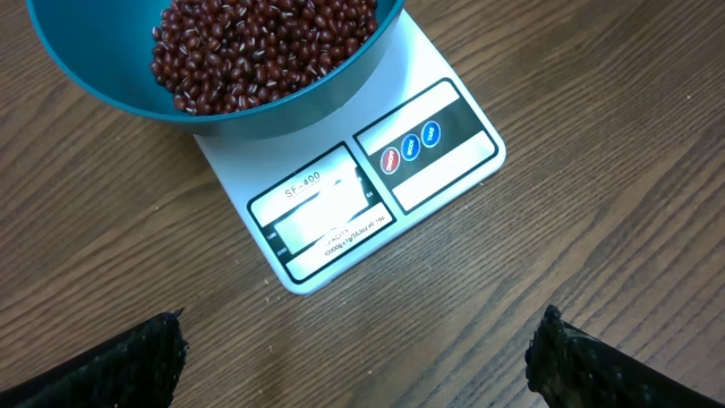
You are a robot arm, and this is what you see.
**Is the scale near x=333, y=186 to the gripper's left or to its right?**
Left, I think.

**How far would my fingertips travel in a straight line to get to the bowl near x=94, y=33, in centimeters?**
About 19.0 cm from the bowl near x=94, y=33.

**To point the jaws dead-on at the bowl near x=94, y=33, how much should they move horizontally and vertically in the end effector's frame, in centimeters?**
The gripper should go 12.8 cm to the left and 6.9 cm up.

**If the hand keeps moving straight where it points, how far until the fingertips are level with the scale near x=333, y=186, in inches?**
The scale near x=333, y=186 is 4.9 in ahead.

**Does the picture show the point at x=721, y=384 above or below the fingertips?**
The point at x=721, y=384 appears below the fingertips in the picture.

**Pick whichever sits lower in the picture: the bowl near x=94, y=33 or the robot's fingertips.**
The robot's fingertips are lower in the picture.

